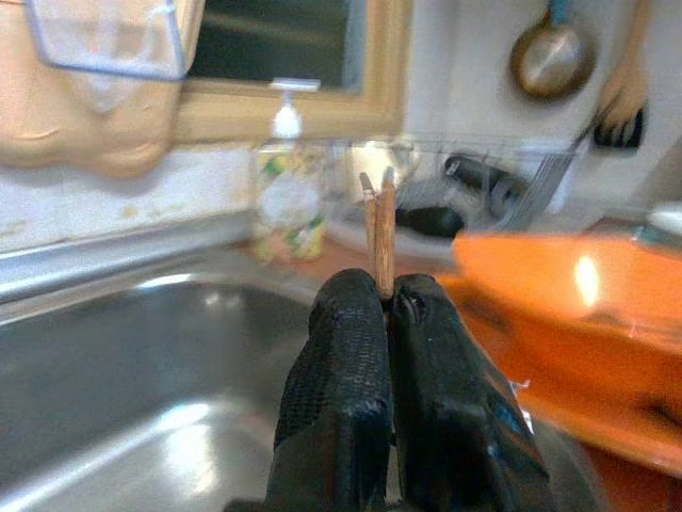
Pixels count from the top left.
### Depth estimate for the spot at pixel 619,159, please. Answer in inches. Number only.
29

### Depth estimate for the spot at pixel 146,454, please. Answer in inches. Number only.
15

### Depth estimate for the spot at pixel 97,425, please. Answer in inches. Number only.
14

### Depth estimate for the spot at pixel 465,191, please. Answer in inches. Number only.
27

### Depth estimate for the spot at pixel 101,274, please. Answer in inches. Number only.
15

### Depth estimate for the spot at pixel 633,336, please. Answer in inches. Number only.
7

